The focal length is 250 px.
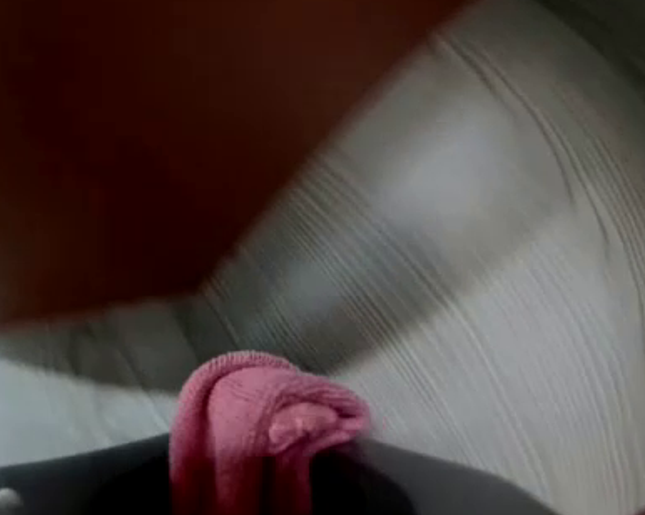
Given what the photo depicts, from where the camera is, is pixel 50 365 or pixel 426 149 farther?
pixel 426 149

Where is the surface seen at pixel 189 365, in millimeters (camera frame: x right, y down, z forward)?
(-64, 53, 105)

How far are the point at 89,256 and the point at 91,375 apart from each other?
0.047 meters

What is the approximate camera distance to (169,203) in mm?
79

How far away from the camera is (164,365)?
0.307 ft

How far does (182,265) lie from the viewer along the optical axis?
0.365 feet

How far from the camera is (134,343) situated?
8.7cm

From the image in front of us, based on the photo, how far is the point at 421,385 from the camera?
0.111 m

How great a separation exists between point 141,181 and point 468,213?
0.122 m

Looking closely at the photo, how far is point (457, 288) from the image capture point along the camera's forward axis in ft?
0.352

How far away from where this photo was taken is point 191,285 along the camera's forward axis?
0.433ft

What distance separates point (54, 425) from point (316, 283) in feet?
0.407

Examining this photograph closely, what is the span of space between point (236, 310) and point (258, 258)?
3.4 centimetres

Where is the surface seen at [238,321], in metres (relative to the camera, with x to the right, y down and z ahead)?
(-0.048, 0.037, 0.138)

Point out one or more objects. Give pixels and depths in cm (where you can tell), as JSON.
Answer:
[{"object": "bunched pink cloth", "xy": [254, 430]}, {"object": "grey wood wall", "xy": [500, 254]}, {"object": "red panel", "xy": [182, 69], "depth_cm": 5.0}]

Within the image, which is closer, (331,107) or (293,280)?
(331,107)

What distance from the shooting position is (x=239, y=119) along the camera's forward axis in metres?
0.077

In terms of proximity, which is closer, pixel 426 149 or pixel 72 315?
pixel 72 315
